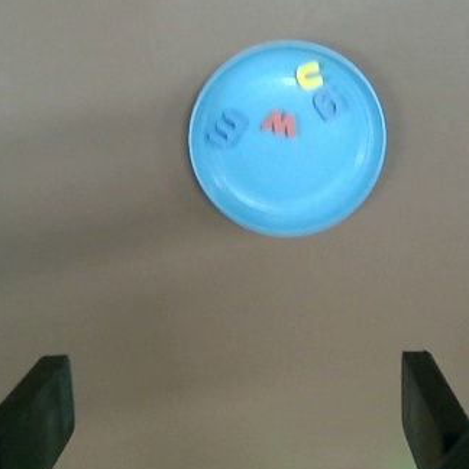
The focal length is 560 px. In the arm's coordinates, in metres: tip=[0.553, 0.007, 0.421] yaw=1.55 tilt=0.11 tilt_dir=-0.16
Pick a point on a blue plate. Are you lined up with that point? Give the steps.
Blue plate: pixel (287, 129)
Where the gripper would land: (266, 123)
Error right in the picture ~ 0.021 m
Error up in the picture ~ -0.007 m
Picture right, in the arm's axes = (cos(yaw), sin(yaw)) = (cos(1.55), sin(1.55)) = (0.021, 1.000)
Picture up, in the arm's axes = (-sin(yaw), cos(yaw)) = (-1.000, 0.021)
Move = error right * picture right + error up * picture up = 0.021 * (0.021, 1.000) + (-0.007) * (-1.000, 0.021) = (0.007, 0.021) m
Target = tip + move = (0.553, 0.007) + (0.007, 0.021) = (0.560, 0.028) m
Distance to move = sqrt(0.007**2 + 0.021**2) = 0.022 m
Lined up (within 0.02 m)? 0.022 >= 0.02, so no
